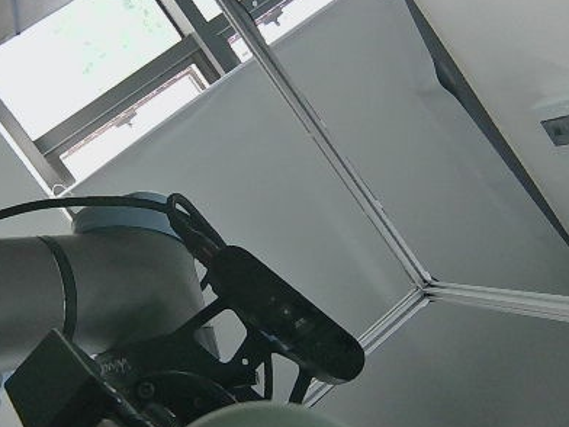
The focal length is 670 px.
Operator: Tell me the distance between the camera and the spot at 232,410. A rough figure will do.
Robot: 0.2 m, roughly.
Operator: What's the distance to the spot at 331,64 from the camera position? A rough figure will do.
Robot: Approximately 2.8 m.
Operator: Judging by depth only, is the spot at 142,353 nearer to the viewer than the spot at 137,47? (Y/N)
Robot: Y
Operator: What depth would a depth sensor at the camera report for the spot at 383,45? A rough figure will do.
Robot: The spot at 383,45 sits about 2.9 m away.
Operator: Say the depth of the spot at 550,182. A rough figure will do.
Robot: Its depth is about 2.9 m.
